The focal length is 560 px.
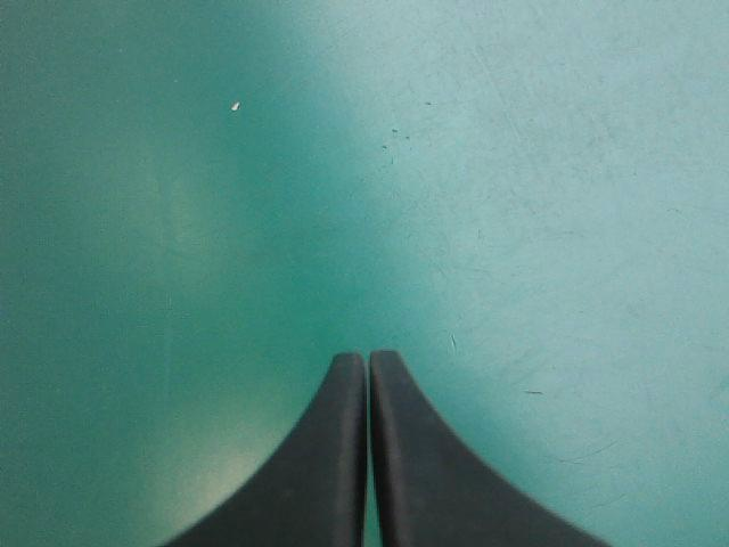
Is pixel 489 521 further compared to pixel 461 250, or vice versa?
pixel 461 250

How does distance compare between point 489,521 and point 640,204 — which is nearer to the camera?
point 489,521

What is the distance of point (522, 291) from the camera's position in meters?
0.335

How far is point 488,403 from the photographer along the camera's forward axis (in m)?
0.322

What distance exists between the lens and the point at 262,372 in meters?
0.354

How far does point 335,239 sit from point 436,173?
0.259 ft

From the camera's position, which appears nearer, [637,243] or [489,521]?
[489,521]

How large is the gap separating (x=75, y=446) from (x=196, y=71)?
0.901 feet

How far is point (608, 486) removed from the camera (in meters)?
0.299

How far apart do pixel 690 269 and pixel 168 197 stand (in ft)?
1.103

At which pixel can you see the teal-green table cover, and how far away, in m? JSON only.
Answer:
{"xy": [547, 205], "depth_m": 0.347}

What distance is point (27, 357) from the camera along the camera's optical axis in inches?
15.28

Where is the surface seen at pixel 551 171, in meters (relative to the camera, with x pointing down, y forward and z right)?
(-0.046, 0.352, 0.119)

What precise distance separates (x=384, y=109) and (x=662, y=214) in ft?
0.608

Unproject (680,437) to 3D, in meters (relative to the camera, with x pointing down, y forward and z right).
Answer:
(0.100, 0.298, 0.168)

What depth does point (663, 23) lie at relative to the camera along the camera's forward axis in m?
0.365

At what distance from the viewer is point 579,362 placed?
318 millimetres

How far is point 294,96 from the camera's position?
406 mm
